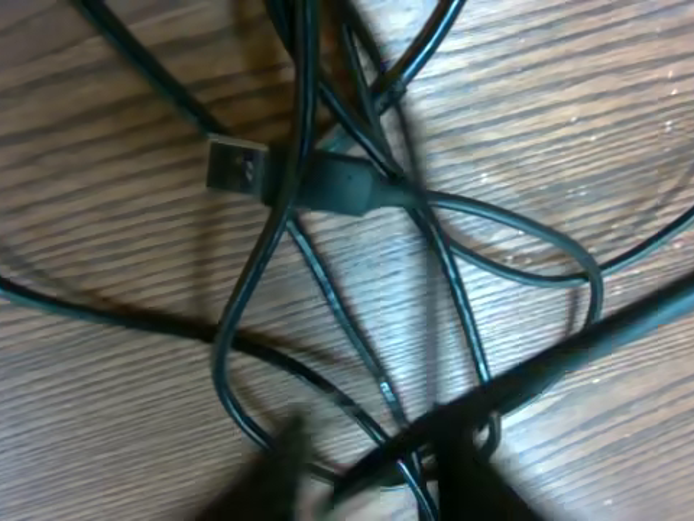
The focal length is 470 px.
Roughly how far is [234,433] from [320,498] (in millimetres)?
51

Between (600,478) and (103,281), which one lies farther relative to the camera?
(600,478)

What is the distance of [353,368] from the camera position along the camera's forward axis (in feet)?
0.552

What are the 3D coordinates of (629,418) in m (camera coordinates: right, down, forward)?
(0.122, 0.069, 0.193)

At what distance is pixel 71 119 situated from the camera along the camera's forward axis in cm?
12.5

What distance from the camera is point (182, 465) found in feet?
0.602

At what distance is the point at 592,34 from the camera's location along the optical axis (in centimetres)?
12.2

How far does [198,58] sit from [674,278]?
0.561 feet

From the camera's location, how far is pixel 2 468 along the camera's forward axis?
0.580ft

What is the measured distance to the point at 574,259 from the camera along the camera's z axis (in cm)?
15.3

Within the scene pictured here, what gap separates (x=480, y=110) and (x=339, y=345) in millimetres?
88

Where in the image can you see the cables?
[304,100]

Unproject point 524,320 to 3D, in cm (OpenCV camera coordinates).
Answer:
(6.4, 2.2, 16.5)

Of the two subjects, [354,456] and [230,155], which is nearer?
[230,155]

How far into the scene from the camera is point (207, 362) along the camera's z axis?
162 millimetres

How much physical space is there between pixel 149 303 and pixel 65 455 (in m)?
0.075

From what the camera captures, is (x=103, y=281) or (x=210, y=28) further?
(x=103, y=281)

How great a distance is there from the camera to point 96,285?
5.77 inches
